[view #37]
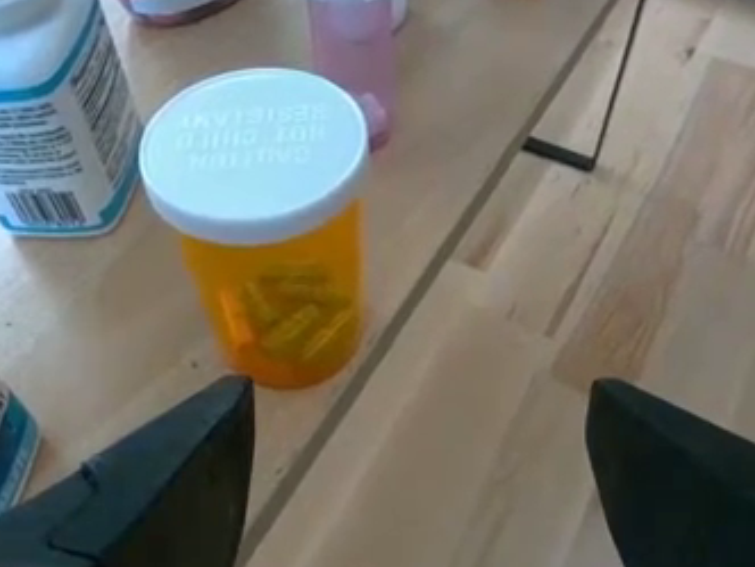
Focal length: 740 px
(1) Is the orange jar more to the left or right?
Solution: left
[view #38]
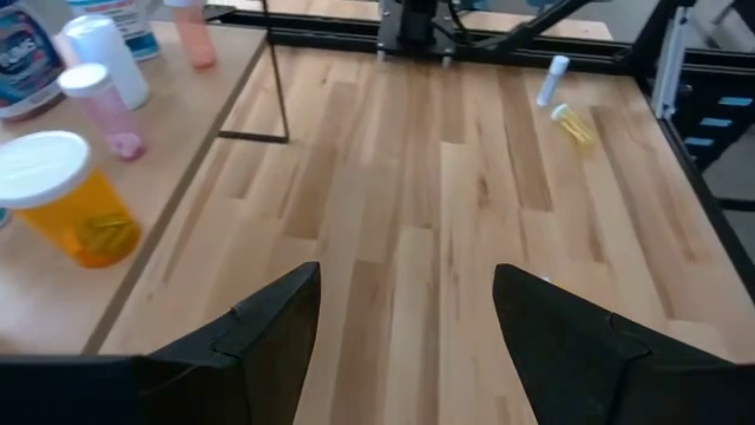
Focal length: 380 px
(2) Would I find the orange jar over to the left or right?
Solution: left
